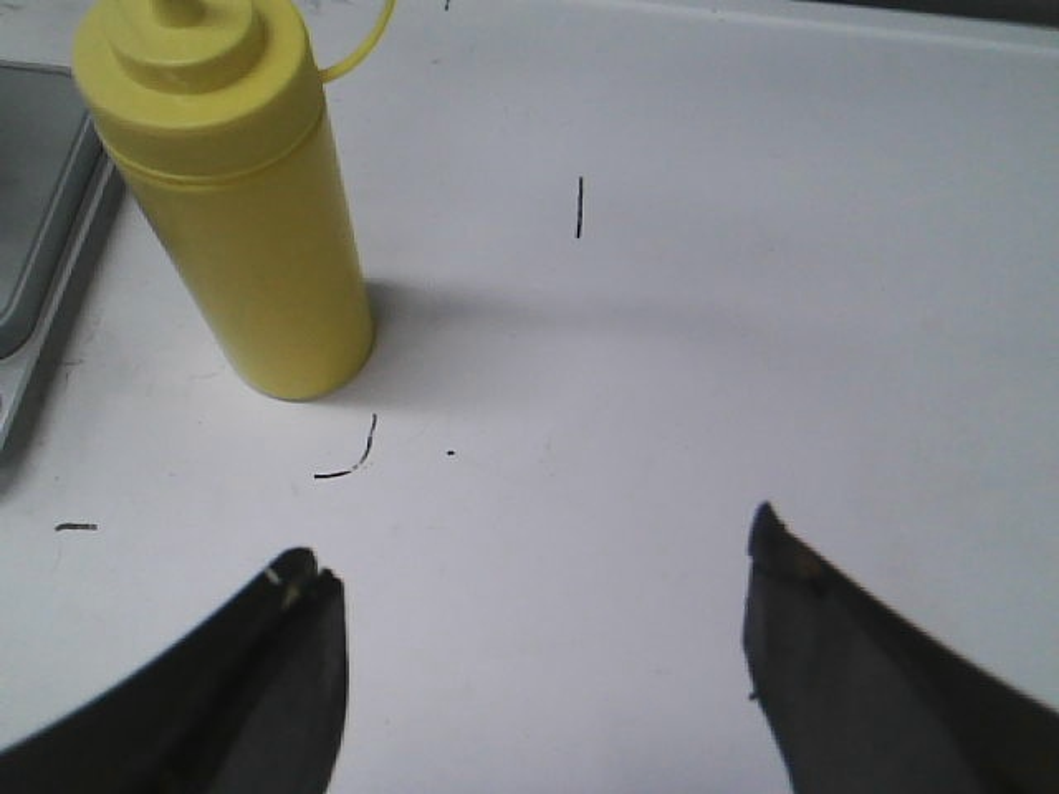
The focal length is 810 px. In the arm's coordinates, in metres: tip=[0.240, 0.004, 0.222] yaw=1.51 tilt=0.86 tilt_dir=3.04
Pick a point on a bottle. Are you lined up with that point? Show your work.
Bottle: pixel (250, 232)
Going straight down, the gripper lands at: (522, 741)
Error right in the picture: about -0.082 m
Error up in the picture: about 0.130 m
Picture right, in the arm's axes = (cos(yaw), sin(yaw)) = (cos(1.51), sin(1.51)) = (0.061, 0.998)
Picture up, in the arm's axes = (-sin(yaw), cos(yaw)) = (-0.998, 0.061)
Move = error right * picture right + error up * picture up = -0.082 * (0.061, 0.998) + 0.130 * (-0.998, 0.061) = (-0.135, -0.074) m
New position = tip + move = (0.240, 0.004) + (-0.135, -0.074) = (0.105, -0.070) m
Distance to move = sqrt((-0.135)^2 + (-0.074)^2) = 0.154 m
Lined up (within 0.02 m)? 0.154 >= 0.02, so no
